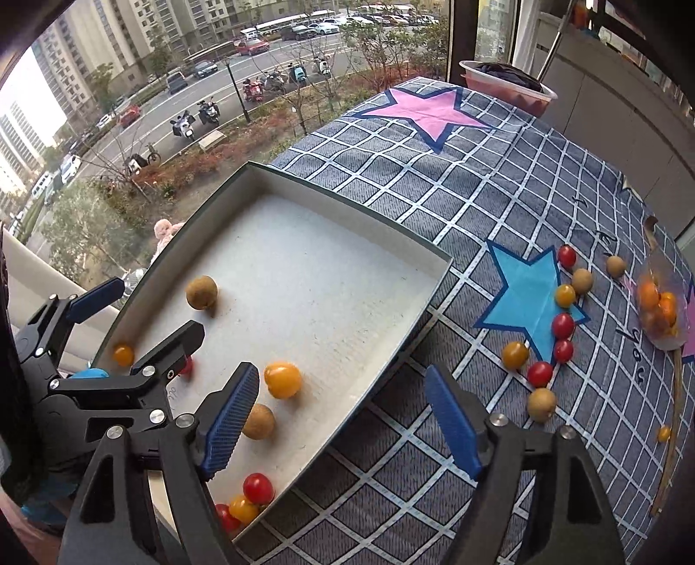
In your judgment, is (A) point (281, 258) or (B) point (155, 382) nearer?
(B) point (155, 382)

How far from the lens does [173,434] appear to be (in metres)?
0.062

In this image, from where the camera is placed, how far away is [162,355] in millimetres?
113

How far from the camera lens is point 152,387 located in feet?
0.312

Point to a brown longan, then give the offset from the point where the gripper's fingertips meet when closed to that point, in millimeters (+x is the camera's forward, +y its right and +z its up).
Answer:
(201, 292), offset (62, -111, 40)

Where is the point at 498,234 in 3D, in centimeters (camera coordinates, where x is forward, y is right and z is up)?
(22.1, 15.2, 6.0)

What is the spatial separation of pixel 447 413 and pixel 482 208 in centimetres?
22.8

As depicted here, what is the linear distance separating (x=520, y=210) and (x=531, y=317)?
124 millimetres

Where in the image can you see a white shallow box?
(347,208)

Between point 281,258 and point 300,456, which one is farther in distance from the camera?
point 281,258

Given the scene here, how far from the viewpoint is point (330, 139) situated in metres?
0.307

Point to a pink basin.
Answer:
[508, 87]

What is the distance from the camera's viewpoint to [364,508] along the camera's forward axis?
0.145 metres

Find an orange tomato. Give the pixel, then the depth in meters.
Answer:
(282, 380), 0.157 meters

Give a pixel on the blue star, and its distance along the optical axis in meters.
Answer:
(526, 299), 0.194 meters

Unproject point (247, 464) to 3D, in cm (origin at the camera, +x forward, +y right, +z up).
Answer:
(15.7, -6.8, -12.1)

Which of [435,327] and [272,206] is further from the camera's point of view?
[272,206]

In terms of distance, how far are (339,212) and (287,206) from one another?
0.059 meters

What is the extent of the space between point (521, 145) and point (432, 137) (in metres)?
0.147

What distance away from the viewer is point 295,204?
22.9 cm

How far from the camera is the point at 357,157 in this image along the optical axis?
279mm

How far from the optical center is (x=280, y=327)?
191 mm
